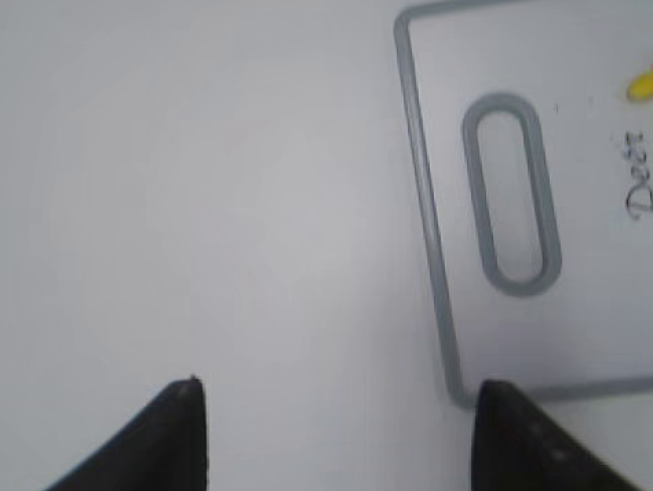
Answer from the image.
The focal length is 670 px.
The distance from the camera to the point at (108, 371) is 38.1 centimetres.
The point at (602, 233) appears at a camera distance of 34.9 centimetres.
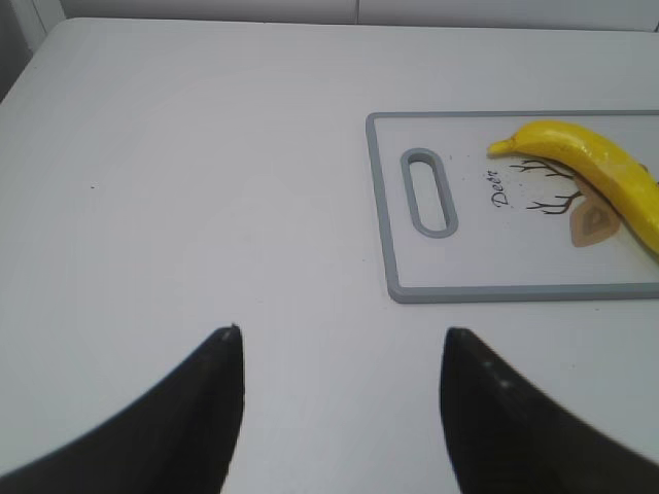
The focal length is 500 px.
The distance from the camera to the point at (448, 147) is 49.5 centimetres.
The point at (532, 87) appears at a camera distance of 56.9 centimetres.
